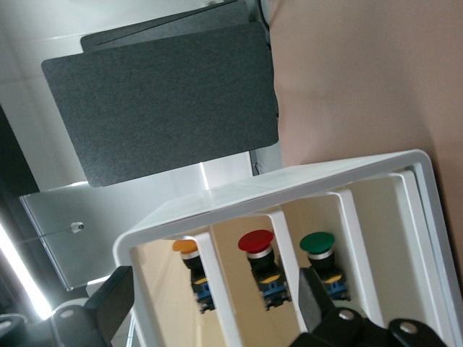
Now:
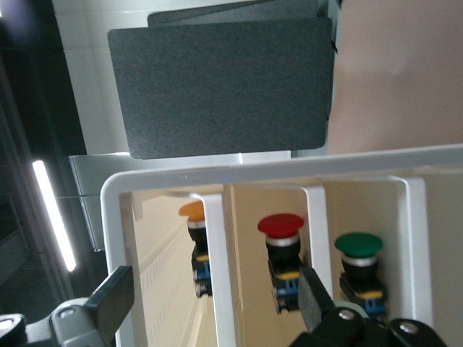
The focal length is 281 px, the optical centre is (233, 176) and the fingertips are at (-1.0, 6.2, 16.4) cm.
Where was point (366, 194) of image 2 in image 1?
[314, 204]
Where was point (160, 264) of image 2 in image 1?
[163, 293]
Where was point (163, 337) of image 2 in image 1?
out of view
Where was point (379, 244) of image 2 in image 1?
[332, 239]
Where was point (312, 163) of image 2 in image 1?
[270, 196]
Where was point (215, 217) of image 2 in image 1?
[207, 250]
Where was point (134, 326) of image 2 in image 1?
[158, 345]
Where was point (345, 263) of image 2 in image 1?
[310, 259]
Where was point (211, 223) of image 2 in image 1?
[204, 254]
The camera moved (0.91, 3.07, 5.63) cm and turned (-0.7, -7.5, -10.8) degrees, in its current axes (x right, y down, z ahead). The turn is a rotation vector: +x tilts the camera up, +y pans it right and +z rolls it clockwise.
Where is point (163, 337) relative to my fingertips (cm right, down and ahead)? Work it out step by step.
In image 1: out of view, so can't triangulate
Depth ~ 25.2 cm
Right of the camera ~ -6.4 cm
Down from the camera ~ 14.6 cm
From the fingertips = (right, down, depth) - fingertips = (-6.4, 14.6, 25.2) - (-1.0, 6.2, 16.4) = (-5.4, 8.4, 8.8) cm
Between the fingers? no
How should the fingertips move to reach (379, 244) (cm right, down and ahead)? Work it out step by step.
In image 1: (332, 239)
Lens distortion: small, but the point shifts too little to triangulate reliably
Depth ~ 23.2 cm
Right of the camera = (x - centre x) * depth / focal length = (379 - 233) * 23.2 / 281 = 12.1 cm
Down from the camera = (y - centre y) * depth / focal length = (244 - 176) * 23.2 / 281 = 5.6 cm
From the fingertips = (right, down, depth) - fingertips = (12.1, 5.6, 23.2) - (-1.0, 6.2, 16.4) = (13.1, -0.6, 6.8) cm
Between the fingers? no
